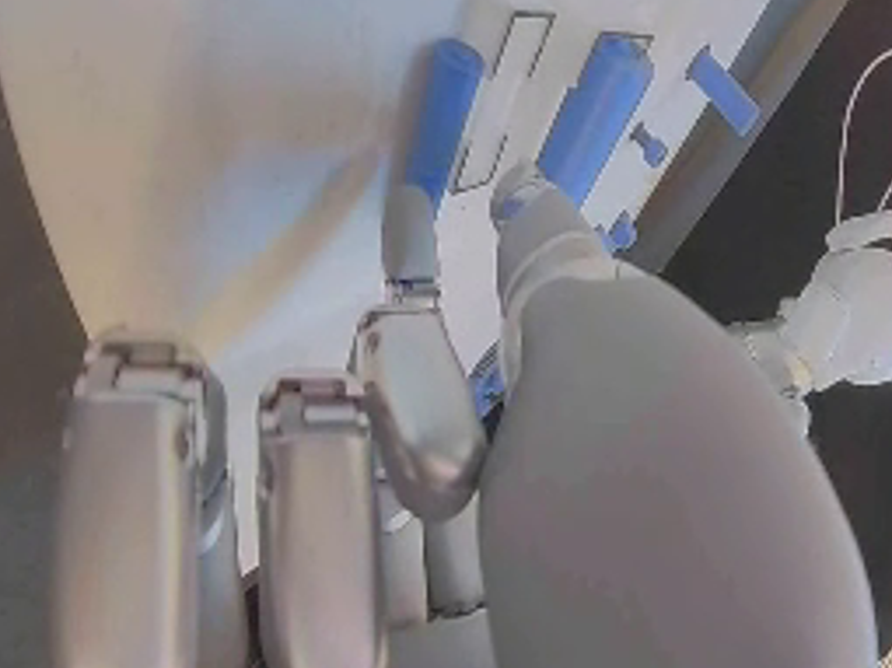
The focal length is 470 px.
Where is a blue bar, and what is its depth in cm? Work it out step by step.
Location: (596, 110)
Opposite edges: (563, 101), (622, 133)
Size in the image = √((622 − 563)² + (133 − 101)²) = 67 px
Real size ≈ 2.3 cm
Depth = focal length × real size ÷ size in the image = 470 × 2.3 ÷ 67 = 16.1 cm
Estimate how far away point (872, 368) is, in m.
0.316
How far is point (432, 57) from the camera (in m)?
0.120
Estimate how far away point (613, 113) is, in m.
0.151
